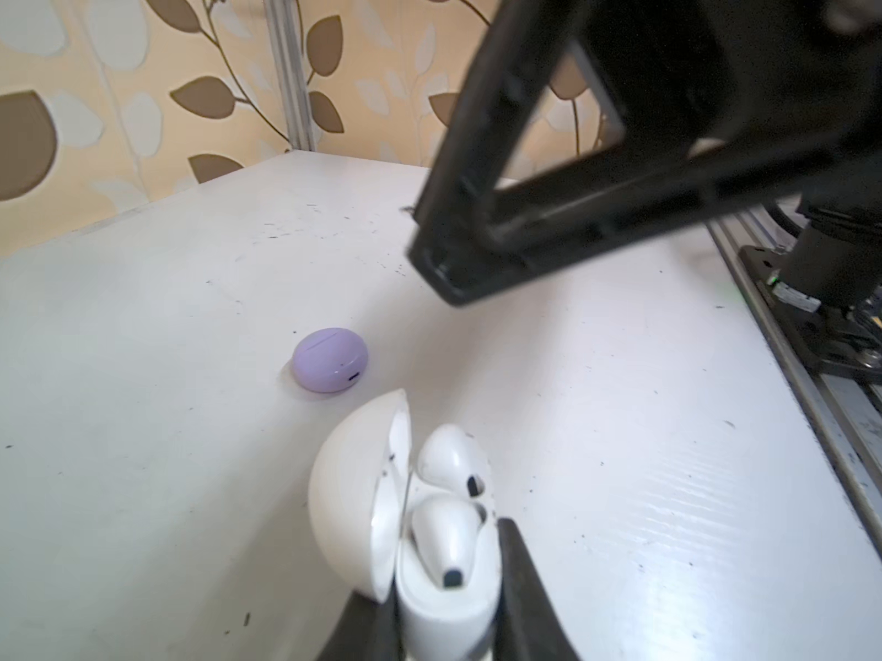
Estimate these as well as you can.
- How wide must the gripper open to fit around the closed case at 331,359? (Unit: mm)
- 50 mm
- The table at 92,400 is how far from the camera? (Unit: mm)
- 233 mm
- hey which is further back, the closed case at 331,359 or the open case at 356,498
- the closed case
